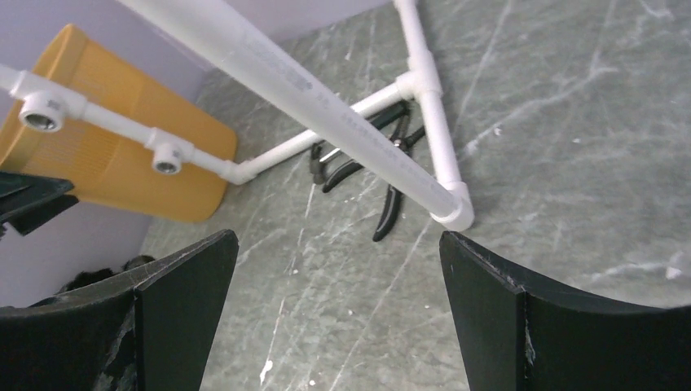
<question>Is the gripper's aim off the white pipe at (x=204, y=24) by no more than 4 cm?</question>
<answer>no</answer>
<question>How far is the pliers at (x=349, y=169) in front of your fingers, counting only the direction they point?</question>
<answer>The along-axis distance from the fingertips to the pliers at (x=349, y=169) works out to 25.9 cm.</answer>
<question>I need the approach-axis distance from the fingertips to the white pipe at (x=204, y=24).</question>
<answer>The gripper's remaining advance to be level with the white pipe at (x=204, y=24) is 6.3 cm.</answer>
